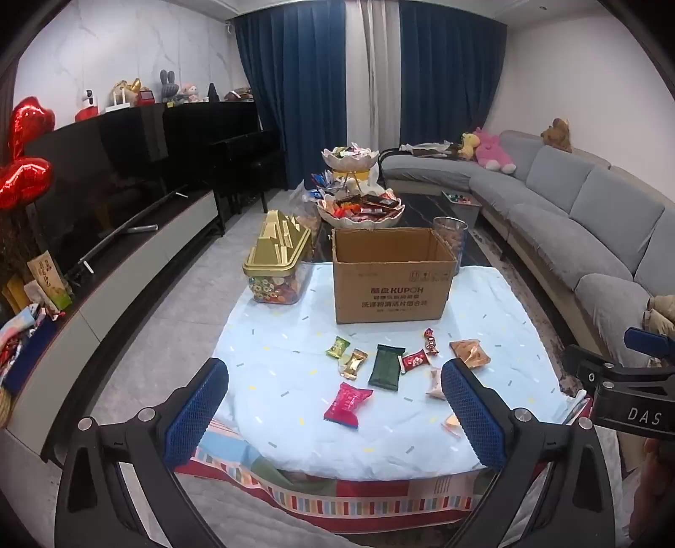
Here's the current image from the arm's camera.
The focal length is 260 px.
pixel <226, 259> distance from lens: 160.7 cm
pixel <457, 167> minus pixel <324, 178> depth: 73.3 cm
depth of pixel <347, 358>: 46.2 cm
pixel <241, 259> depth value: 158.9 cm
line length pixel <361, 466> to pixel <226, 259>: 156.6 cm
